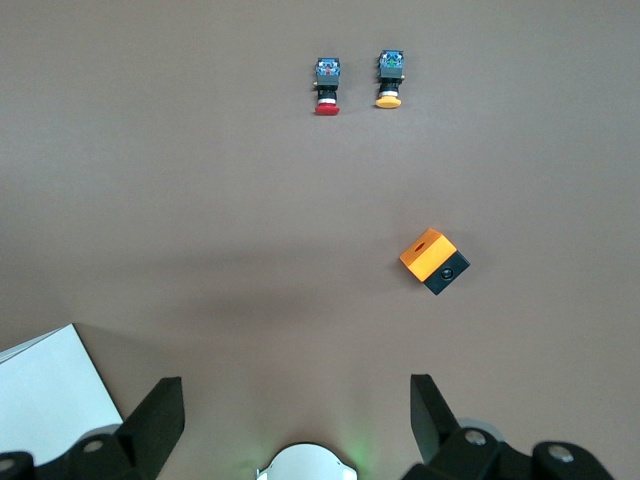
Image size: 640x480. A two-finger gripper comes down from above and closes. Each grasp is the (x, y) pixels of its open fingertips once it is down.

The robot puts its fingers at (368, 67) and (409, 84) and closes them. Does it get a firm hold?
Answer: Yes

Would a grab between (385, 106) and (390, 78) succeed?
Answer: No

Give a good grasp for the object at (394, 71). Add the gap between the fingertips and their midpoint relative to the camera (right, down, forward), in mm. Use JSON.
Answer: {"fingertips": [[371, 80], [408, 82]], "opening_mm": 58, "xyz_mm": [105, -249, 599]}

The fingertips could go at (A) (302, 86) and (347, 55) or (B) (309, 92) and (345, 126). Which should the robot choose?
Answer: A

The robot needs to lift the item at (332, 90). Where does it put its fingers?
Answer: [[309, 87], [344, 88]]

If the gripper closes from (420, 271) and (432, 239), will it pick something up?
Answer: No

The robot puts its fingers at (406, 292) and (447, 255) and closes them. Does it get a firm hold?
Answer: No

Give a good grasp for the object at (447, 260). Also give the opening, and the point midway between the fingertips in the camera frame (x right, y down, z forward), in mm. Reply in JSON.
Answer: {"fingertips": [[418, 284], [451, 238]], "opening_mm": 89, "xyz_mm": [177, 31, 610]}

